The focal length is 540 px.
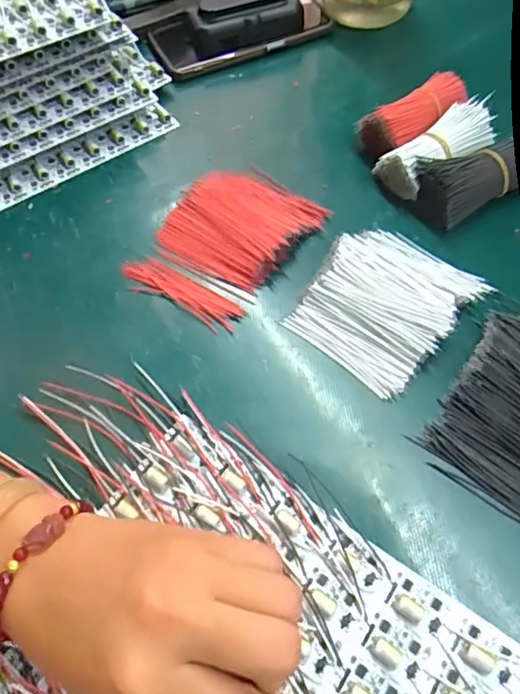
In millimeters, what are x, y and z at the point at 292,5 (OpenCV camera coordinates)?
(30, -313, 498)

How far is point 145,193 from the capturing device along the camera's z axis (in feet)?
1.383

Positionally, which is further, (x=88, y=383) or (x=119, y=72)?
(x=119, y=72)

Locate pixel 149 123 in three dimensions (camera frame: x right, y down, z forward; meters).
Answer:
(-0.093, -0.187, 0.455)

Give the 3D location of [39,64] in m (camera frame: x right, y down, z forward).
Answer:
(-0.167, -0.214, 0.411)

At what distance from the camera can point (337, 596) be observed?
267mm

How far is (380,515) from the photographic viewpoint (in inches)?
11.36

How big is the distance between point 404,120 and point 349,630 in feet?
1.131

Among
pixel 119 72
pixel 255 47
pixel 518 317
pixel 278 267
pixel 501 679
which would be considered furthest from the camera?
pixel 255 47

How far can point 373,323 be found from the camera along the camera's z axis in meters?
0.337

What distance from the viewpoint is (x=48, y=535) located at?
0.228m

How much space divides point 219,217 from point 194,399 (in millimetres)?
137

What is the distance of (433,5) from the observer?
531mm

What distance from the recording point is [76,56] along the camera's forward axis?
0.424 metres

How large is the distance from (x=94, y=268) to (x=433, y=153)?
25.6 cm

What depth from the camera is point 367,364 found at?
0.333m

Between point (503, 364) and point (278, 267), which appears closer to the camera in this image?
point (503, 364)

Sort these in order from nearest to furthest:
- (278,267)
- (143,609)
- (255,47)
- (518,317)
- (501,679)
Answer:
(143,609) → (501,679) → (518,317) → (278,267) → (255,47)

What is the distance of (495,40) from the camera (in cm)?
51.4

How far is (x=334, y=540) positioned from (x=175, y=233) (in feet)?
0.767

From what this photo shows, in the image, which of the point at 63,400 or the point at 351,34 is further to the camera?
the point at 351,34

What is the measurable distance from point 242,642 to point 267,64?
486mm

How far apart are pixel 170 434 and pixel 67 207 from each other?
208 millimetres
